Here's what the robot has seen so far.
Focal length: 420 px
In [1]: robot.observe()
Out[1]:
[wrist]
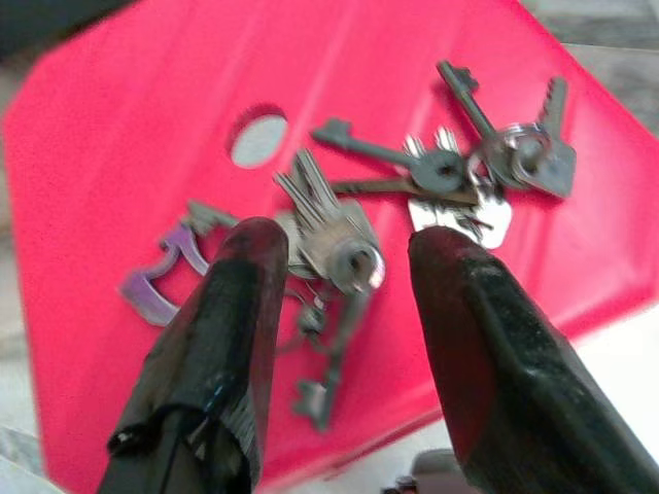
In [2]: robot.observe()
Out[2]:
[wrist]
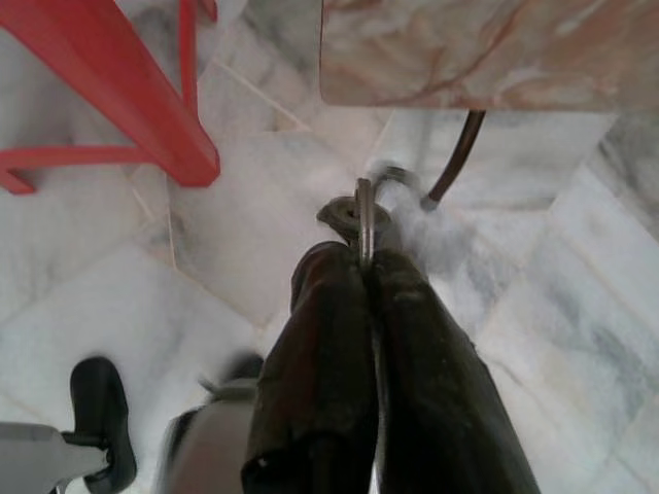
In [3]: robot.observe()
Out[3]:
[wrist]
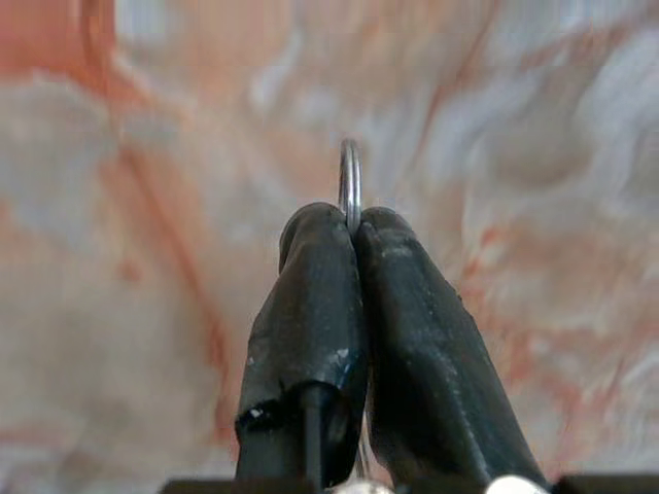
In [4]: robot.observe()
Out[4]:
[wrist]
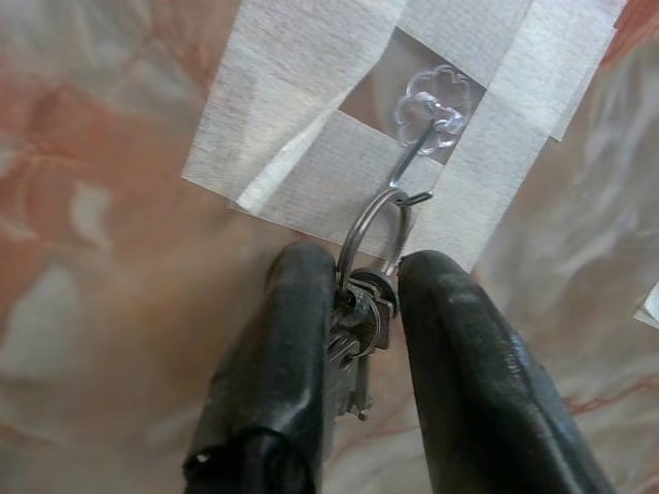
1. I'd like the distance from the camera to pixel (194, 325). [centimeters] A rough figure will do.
12 centimetres
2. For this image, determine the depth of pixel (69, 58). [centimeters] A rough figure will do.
9 centimetres
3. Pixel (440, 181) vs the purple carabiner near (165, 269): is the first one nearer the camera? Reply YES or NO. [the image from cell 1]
YES
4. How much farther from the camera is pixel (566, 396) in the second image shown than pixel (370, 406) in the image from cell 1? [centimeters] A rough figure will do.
55 centimetres
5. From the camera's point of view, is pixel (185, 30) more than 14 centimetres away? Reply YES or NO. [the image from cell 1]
YES
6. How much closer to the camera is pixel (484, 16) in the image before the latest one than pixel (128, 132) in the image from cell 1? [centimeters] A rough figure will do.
4 centimetres
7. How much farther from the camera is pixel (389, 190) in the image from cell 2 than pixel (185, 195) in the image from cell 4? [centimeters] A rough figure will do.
59 centimetres
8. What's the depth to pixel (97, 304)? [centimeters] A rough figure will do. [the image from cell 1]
17 centimetres
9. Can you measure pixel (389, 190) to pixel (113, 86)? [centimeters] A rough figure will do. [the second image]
44 centimetres
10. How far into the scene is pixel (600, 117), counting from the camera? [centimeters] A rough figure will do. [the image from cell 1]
14 centimetres
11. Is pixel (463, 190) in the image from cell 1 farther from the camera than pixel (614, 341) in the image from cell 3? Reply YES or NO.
NO
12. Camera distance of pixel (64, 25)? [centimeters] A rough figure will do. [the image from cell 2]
33 centimetres
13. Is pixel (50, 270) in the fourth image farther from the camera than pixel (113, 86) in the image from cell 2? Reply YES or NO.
NO
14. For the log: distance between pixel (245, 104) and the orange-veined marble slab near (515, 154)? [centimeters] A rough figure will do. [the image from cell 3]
13 centimetres
